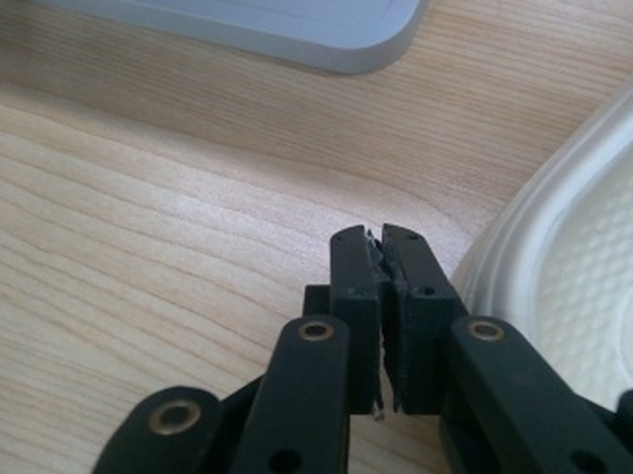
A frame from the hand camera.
Operator: Is the camera closer to the spot at pixel x=309, y=117 than to the spot at pixel x=469, y=346? (yes/no)
Robot: No.
Operator: Is the camera closer to the spot at pixel x=467, y=443 than to the spot at pixel x=252, y=247? (yes/no)
Robot: Yes.
Operator: Is the camera closer to the spot at pixel x=448, y=332 than to the spot at pixel x=293, y=259? (yes/no)
Robot: Yes.
Operator: i need the depth for the spot at pixel x=442, y=253
Measure in centimetres. Just the number.
Robot: 12.7
Operator: What is the true 3D distance from the spot at pixel x=309, y=117 to the spot at pixel x=293, y=259, in centimetres? Just the number.
Robot: 5.3
Operator: Calculate the distance from the spot at pixel x=252, y=247 to the spot at pixel x=448, y=332. Measure in centimetres. Just the number.
Robot: 7.9
